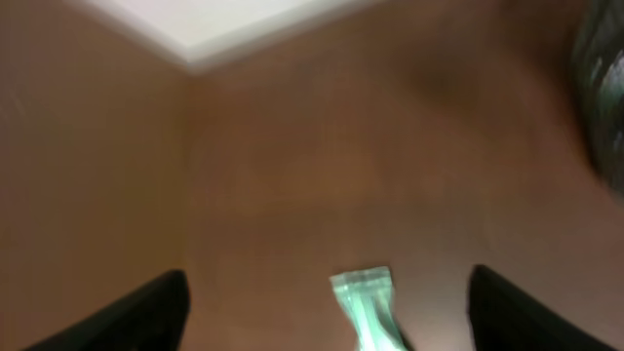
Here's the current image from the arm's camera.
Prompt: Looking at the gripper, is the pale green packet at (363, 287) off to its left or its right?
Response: right

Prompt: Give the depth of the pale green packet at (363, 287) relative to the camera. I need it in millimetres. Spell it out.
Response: four hundred forty-nine millimetres

